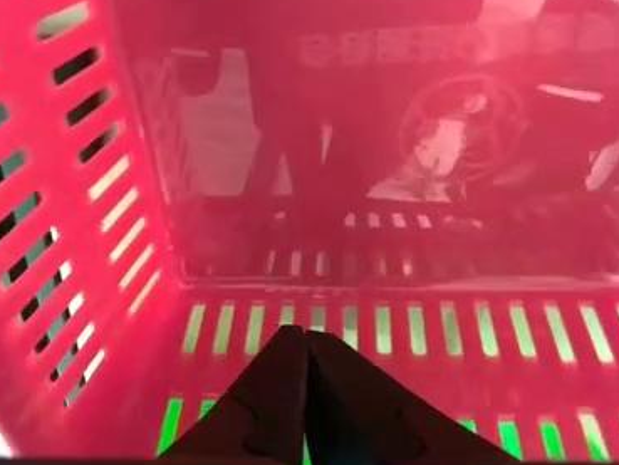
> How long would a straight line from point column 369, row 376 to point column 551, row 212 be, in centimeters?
Around 13.3 centimeters, point to point.
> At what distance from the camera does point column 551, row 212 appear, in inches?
The camera is 7.4 inches from point column 551, row 212.
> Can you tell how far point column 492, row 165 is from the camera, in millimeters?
It's roughly 181 millimeters from the lens.
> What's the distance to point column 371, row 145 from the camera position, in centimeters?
Close to 17.9 centimeters.
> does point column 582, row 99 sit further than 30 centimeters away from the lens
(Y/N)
N.
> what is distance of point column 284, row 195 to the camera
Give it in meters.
0.190 meters or so.
